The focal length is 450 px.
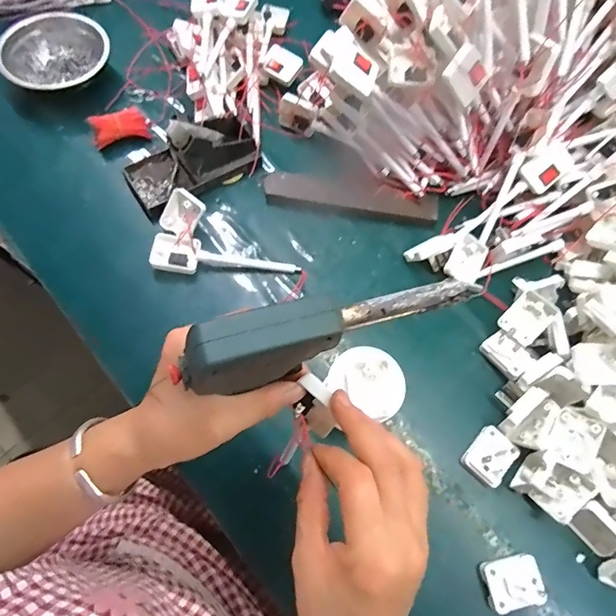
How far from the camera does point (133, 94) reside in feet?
1.880

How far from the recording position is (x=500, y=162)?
1.676ft

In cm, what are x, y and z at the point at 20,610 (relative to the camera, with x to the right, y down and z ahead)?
(-15.1, 15.9, 23.4)

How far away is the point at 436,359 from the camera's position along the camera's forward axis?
47.3cm

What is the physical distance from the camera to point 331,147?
0.571 m

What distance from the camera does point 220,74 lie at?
0.552 m

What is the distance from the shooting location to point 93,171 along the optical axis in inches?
20.95

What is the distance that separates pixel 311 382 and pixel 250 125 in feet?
1.287

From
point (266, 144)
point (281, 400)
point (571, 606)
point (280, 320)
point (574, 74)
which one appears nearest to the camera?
point (280, 320)

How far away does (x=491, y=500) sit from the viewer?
415mm

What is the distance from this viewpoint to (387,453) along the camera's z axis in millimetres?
256

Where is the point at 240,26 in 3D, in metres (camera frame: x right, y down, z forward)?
(-0.087, -0.362, 0.573)

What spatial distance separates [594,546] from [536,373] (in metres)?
0.162

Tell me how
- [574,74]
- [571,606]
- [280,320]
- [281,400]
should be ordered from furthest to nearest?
[574,74] > [571,606] > [281,400] > [280,320]

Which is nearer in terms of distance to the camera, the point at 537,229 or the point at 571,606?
the point at 571,606

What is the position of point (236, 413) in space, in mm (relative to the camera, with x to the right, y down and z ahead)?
(-44, 65, 274)

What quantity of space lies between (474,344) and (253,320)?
1.037 ft

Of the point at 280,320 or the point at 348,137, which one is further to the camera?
the point at 348,137

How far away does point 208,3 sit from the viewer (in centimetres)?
55.9

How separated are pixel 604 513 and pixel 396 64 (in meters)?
0.469

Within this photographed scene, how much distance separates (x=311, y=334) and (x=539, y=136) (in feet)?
1.259

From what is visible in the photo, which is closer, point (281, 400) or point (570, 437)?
point (281, 400)

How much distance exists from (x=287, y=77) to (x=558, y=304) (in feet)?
1.409
